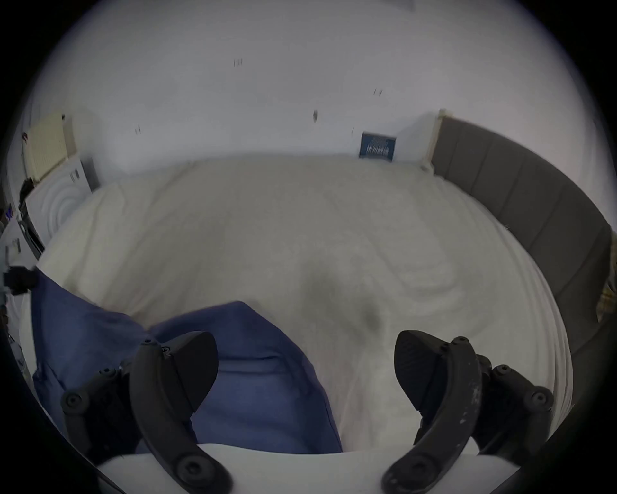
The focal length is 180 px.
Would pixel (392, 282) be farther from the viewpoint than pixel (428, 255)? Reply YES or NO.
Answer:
NO
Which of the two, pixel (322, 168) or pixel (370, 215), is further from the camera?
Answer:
It's pixel (322, 168).
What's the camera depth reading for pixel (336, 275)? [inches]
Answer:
Depth: 9.8 inches.
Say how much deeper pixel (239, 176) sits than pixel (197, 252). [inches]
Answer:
I'd say 9.2 inches.
